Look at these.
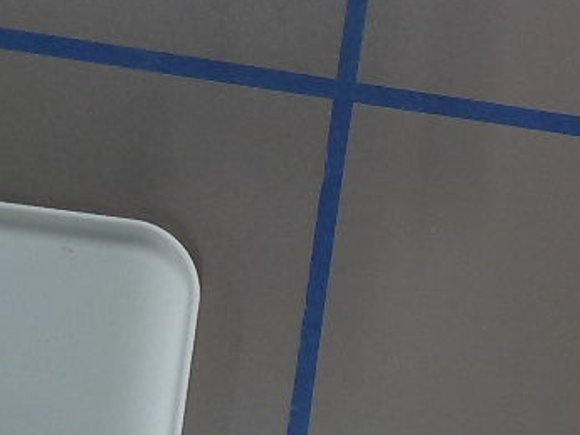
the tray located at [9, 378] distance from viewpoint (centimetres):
36.3
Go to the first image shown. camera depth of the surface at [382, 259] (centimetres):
38.2
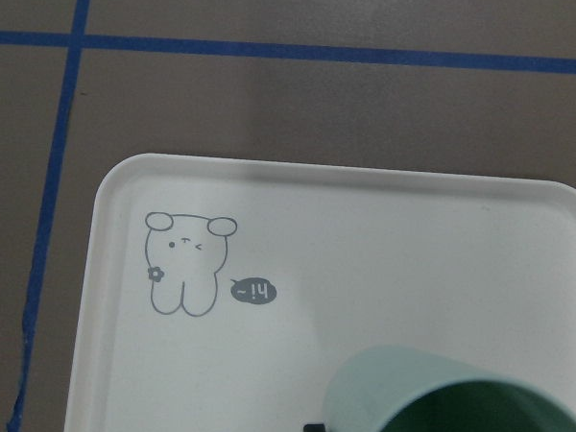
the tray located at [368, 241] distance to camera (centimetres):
27.4
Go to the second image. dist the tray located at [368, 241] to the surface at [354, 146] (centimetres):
6.2
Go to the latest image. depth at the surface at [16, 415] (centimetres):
28.3
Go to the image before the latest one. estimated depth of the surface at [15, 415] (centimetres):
36.1
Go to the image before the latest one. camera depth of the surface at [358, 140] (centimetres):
38.6
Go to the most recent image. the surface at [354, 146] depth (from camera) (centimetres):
28.4
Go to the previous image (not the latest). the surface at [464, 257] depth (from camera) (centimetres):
38.5
